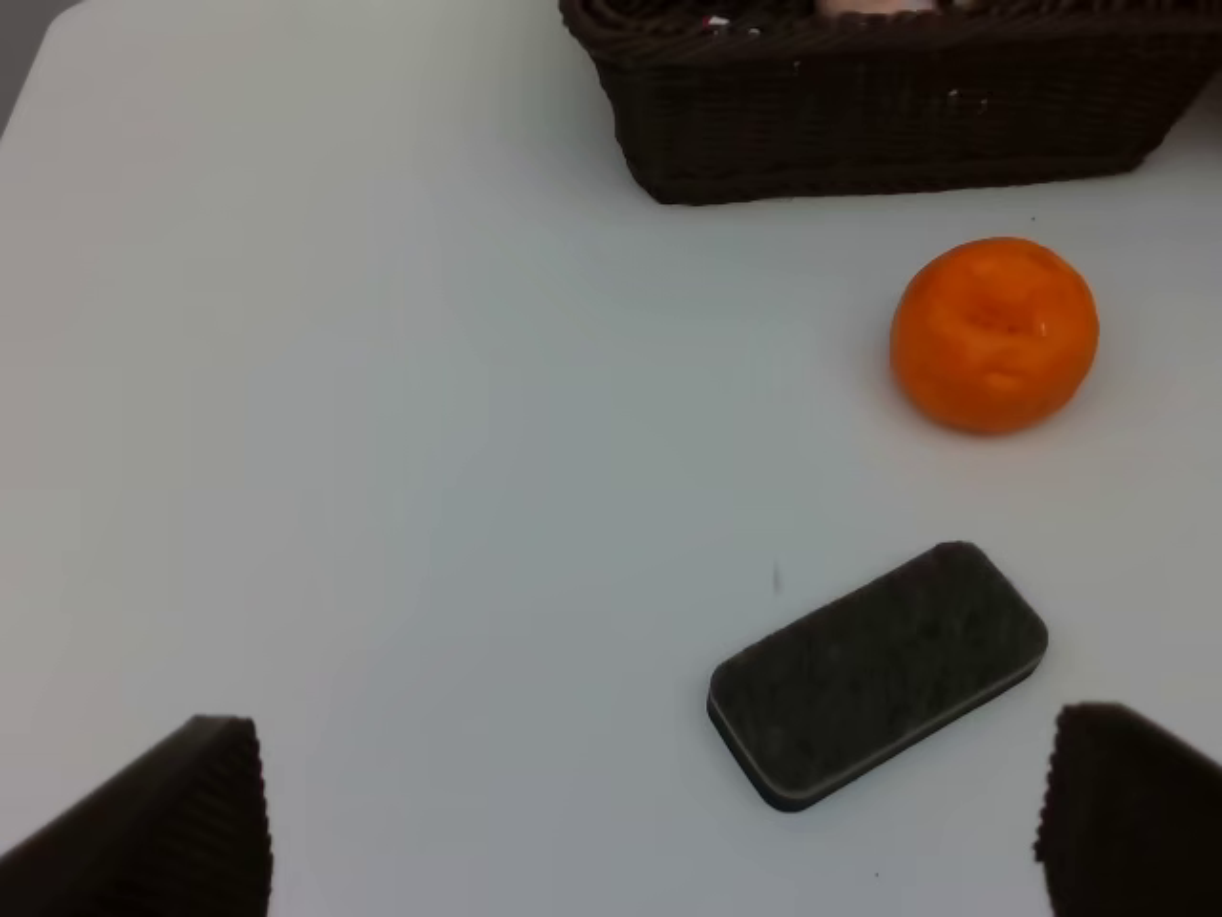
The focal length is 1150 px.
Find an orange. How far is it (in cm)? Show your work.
Position in the image: (993, 335)
Edge pixels: (890, 336), (1098, 336)
Size in pixels = 1098 - 890 = 208 px
Real size ≈ 7.4 cm
Depth = focal length * real size / size in pixels = 1150 * 7.4 / 208 = 40.9 cm
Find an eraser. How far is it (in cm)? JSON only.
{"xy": [877, 673], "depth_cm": 37.8}
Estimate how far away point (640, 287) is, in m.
0.496
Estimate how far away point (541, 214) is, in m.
0.520
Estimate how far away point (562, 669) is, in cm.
39.6
